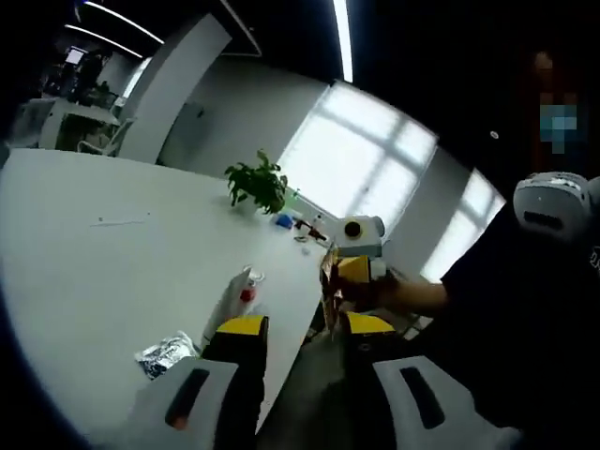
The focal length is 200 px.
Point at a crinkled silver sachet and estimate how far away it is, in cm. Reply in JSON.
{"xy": [165, 354], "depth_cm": 20.8}
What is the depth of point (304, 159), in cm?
256.8
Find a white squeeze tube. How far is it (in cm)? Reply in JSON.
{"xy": [230, 298], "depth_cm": 24.6}
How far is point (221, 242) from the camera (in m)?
0.68
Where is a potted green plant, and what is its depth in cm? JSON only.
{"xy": [257, 184], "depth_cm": 102.9}
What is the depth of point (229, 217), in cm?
93.7
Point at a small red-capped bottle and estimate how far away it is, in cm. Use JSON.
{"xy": [247, 292], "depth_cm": 30.8}
